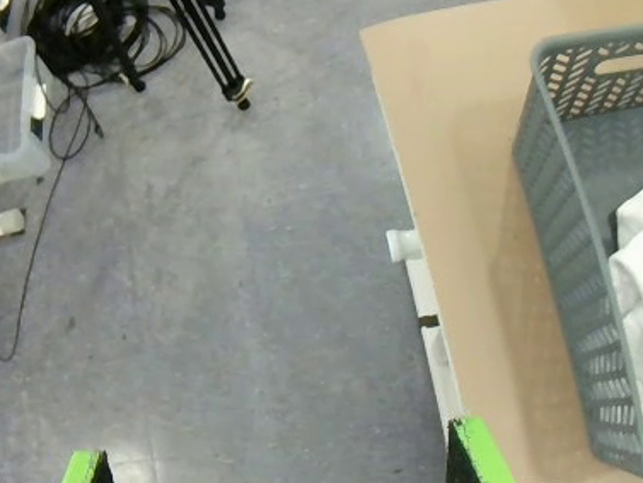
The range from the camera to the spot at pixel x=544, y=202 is 44 centimetres.
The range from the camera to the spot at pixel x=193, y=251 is 143 centimetres.
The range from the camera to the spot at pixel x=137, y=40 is 162 centimetres.
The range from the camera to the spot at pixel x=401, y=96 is 52 centimetres.
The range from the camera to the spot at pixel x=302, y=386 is 132 centimetres.
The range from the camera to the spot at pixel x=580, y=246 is 38 centimetres.
